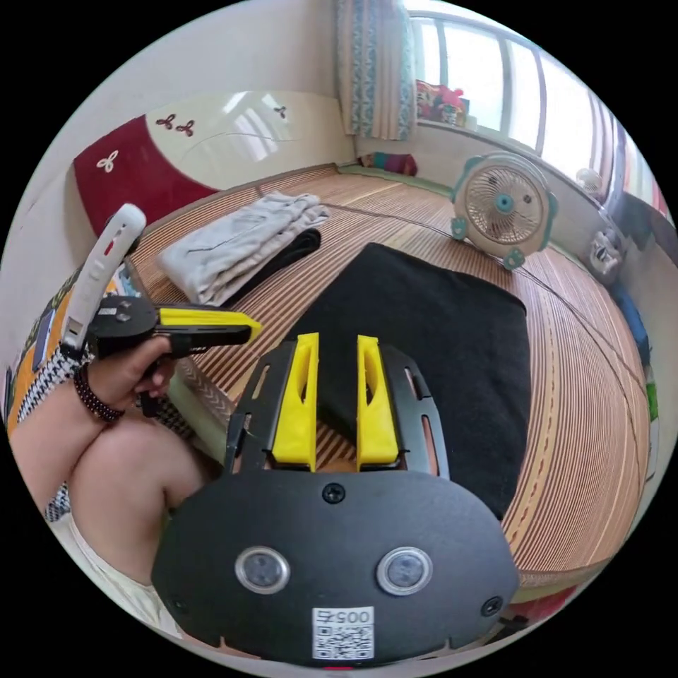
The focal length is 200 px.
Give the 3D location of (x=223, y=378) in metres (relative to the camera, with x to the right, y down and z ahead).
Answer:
(-0.173, 0.051, 0.261)

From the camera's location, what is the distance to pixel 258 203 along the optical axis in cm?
41.4

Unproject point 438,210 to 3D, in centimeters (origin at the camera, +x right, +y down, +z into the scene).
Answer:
(40.8, -55.3, 65.7)

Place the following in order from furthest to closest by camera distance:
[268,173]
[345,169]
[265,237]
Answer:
1. [345,169]
2. [268,173]
3. [265,237]

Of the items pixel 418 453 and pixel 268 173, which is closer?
pixel 418 453

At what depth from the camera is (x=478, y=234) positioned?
42.4cm

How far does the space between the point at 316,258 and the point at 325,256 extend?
0.068ft

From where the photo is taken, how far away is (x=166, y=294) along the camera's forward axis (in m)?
0.390

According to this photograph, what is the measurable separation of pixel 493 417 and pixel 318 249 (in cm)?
46.1

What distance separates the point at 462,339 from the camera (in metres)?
0.258

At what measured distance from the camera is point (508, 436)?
0.169 meters

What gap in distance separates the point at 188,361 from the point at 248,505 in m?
0.329

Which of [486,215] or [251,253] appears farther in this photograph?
[486,215]

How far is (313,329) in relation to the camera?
29.3 centimetres

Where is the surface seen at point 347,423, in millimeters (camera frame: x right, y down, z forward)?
(7, 91, 217)

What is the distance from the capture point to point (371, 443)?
0.064 metres

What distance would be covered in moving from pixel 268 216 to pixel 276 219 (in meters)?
0.031

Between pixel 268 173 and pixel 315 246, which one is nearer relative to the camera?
pixel 315 246

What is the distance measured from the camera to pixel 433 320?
0.280 m

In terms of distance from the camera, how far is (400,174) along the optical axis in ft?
3.679

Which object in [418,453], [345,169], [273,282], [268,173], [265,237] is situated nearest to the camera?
[418,453]

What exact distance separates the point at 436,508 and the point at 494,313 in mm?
343

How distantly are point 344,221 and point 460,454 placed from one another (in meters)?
0.637
